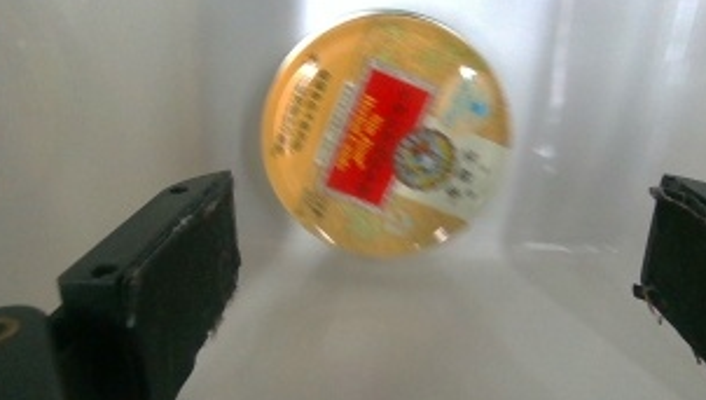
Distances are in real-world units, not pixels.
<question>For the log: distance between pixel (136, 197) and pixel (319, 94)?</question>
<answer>7.5 centimeters</answer>
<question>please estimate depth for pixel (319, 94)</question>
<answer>15.4 centimeters</answer>
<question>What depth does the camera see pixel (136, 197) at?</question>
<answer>17.9 centimeters</answer>
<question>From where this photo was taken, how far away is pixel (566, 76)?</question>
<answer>16.0 centimeters</answer>
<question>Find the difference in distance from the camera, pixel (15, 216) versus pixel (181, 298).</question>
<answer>10.5 centimeters</answer>
